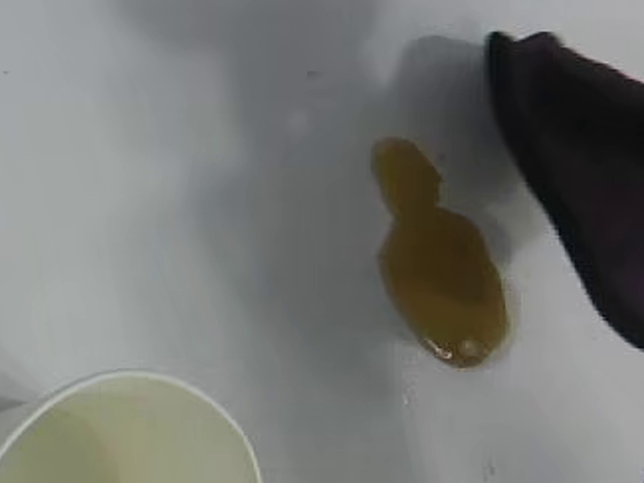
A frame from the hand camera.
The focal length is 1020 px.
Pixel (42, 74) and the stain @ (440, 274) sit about 6in from each other.
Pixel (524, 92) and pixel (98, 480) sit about 7in from each other.
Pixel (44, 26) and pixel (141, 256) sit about 3in from each other.
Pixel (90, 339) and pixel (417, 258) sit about 5in from each other.
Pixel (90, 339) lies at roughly 12in from the camera.
